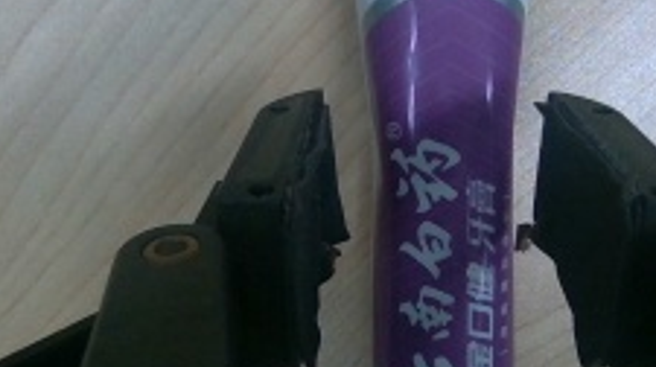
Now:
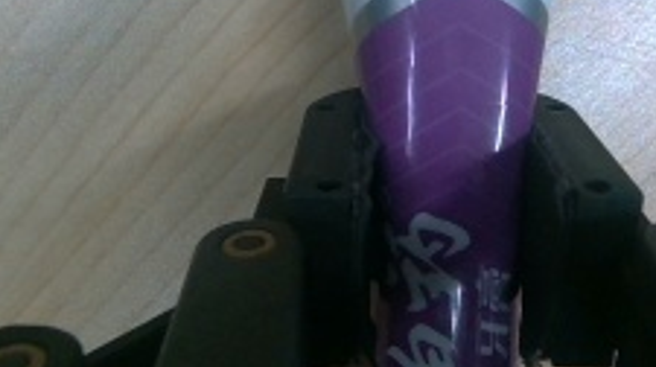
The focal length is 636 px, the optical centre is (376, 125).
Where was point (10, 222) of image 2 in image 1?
[113, 178]
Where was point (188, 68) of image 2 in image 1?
[249, 57]
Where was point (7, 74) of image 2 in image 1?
[115, 63]
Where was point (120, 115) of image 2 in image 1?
[198, 94]
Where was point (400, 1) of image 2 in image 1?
out of view
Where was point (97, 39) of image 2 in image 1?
[182, 36]
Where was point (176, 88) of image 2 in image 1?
[240, 73]
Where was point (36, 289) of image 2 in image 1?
[131, 232]
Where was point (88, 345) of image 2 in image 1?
hidden
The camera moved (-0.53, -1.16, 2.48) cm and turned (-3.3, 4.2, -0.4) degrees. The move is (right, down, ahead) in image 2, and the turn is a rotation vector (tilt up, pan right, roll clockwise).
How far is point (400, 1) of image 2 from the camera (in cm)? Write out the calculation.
Match in image 1: out of view, so can't triangulate
Depth ~ 7.7 cm
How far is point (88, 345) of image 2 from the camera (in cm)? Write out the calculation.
Match in image 1: hidden, so can't triangulate
Depth ~ 11.3 cm
